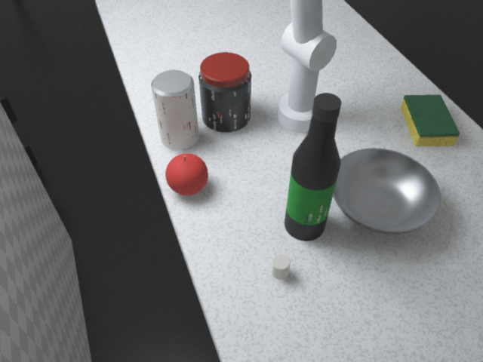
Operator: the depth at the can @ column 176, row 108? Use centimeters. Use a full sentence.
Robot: Looking through the camera, the can @ column 176, row 108 is about 68.9 cm away.
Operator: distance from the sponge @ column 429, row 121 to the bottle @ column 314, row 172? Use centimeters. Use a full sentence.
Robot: Measured in 3D, the distance from the sponge @ column 429, row 121 to the bottle @ column 314, row 172 is 34.1 cm.
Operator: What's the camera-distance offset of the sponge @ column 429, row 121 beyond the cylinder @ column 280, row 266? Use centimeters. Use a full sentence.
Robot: Relative to the camera, the sponge @ column 429, row 121 is deeper than the cylinder @ column 280, row 266 by 18.2 cm.
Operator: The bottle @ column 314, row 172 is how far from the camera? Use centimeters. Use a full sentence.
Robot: In camera coordinates, the bottle @ column 314, row 172 has a depth of 53.6 cm.
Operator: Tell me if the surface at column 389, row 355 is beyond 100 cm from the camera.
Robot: no
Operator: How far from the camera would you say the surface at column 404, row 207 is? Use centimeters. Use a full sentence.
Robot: The camera sees the surface at column 404, row 207 at a depth of 67.9 cm.
